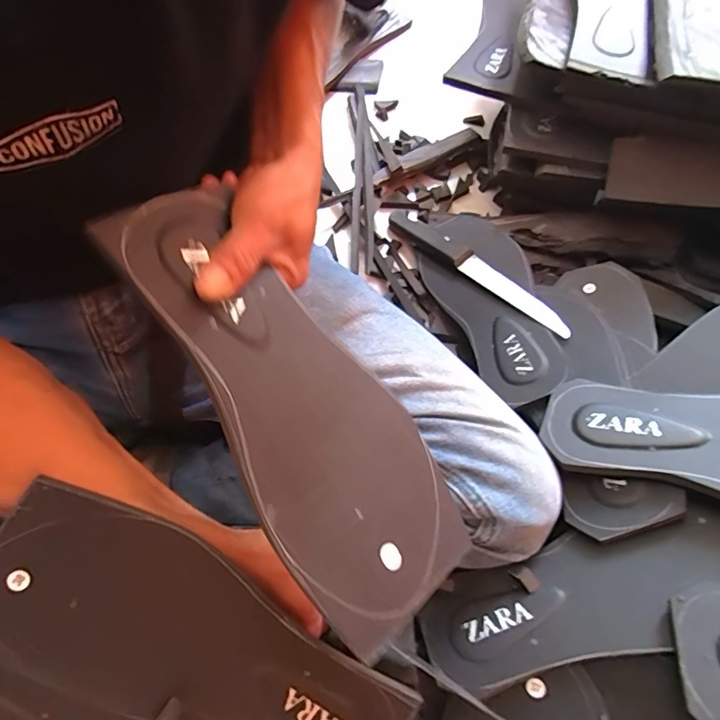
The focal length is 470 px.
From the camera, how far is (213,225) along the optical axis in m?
0.27

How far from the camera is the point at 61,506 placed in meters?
0.25

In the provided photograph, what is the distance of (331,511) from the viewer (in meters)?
0.25

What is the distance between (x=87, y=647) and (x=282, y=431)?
0.522 feet

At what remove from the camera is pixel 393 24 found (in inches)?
28.86

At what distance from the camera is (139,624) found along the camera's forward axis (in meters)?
0.26

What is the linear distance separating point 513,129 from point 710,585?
439 mm

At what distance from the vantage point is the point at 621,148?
0.46 meters

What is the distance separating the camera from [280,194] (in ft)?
0.90

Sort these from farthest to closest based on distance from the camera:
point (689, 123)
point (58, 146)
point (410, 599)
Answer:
point (689, 123), point (410, 599), point (58, 146)

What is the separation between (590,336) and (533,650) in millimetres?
251

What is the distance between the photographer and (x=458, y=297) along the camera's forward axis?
493 mm

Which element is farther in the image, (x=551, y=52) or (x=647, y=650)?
(x=551, y=52)

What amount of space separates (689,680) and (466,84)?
0.54 metres

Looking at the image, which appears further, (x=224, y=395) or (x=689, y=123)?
(x=689, y=123)

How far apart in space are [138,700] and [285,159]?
0.32 m

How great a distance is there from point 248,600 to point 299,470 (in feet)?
0.28

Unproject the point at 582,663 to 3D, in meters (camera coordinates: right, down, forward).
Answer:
(0.140, 0.192, 0.296)

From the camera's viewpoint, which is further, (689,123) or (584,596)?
(689,123)

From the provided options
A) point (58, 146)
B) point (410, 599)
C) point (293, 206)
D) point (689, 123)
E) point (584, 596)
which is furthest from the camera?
point (689, 123)

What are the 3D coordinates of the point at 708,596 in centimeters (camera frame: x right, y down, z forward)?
(20.3, 13.7, 27.4)

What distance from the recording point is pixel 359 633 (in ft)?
0.75

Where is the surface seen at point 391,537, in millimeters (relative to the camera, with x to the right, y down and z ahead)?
(17, 95, 253)
